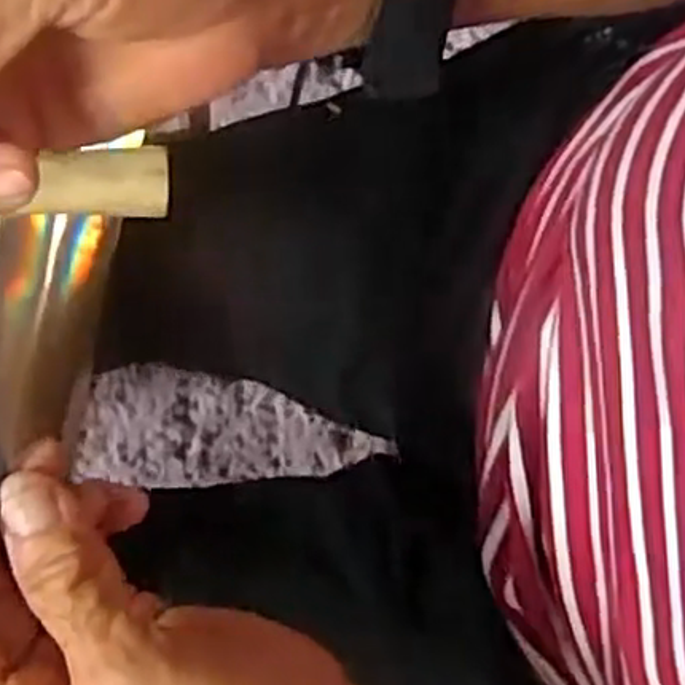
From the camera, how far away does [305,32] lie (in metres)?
0.255

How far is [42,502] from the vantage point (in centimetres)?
23.3

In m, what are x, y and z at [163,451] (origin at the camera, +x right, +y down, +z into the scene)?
(-0.163, 0.099, 0.928)

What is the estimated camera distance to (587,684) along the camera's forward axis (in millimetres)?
322

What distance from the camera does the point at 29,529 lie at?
23.1 centimetres

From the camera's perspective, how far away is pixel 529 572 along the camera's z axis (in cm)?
33.6

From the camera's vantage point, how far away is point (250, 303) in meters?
0.499

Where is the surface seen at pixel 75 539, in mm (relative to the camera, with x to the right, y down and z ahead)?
(-61, 45, 230)

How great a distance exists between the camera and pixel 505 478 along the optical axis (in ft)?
1.146

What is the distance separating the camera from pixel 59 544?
229mm

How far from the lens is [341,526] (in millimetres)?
461
